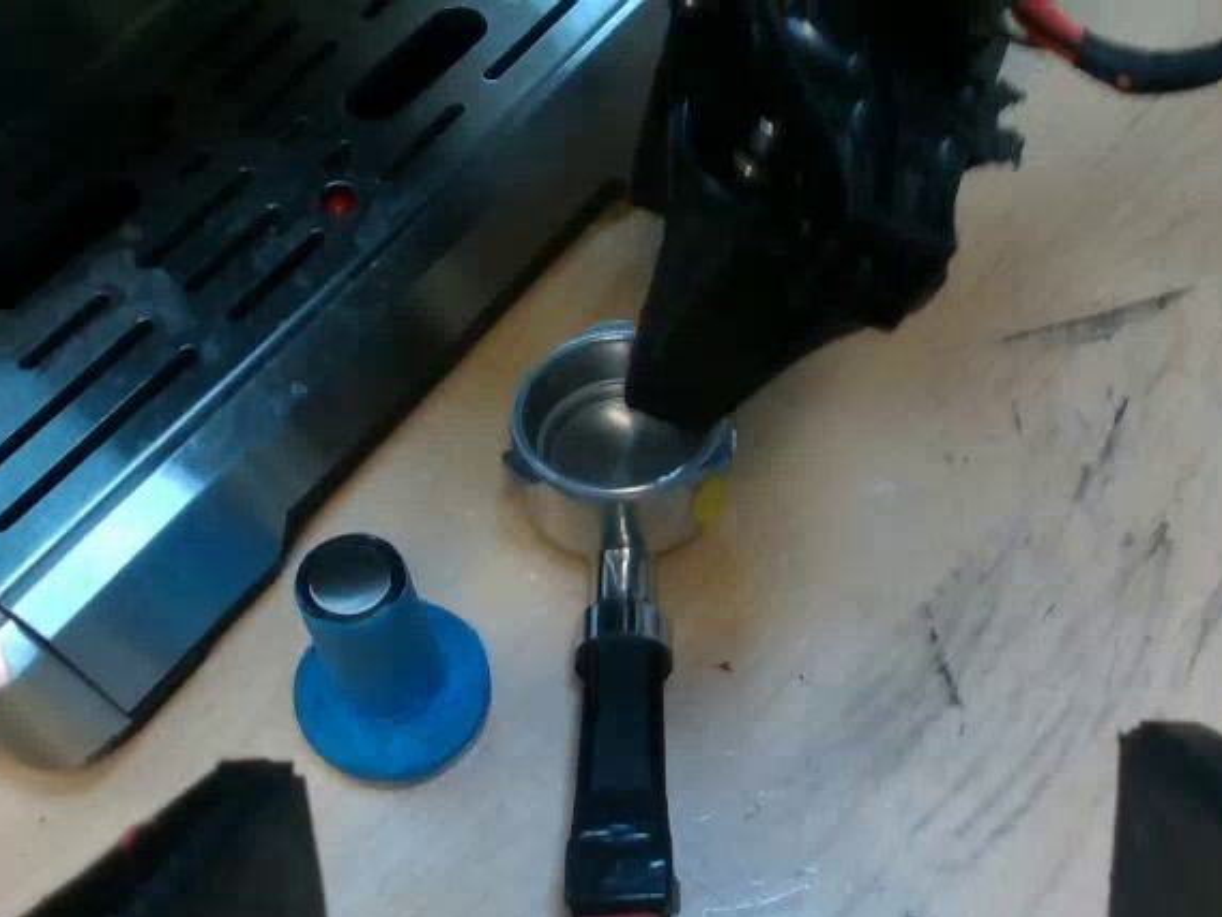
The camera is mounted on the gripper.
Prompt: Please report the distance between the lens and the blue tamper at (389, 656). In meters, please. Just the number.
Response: 0.304

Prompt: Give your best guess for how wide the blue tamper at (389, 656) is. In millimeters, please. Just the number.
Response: 48

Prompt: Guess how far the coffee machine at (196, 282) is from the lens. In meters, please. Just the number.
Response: 0.349

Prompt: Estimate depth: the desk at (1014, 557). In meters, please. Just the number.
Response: 0.379

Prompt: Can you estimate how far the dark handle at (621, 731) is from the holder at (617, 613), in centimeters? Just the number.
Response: 3.3

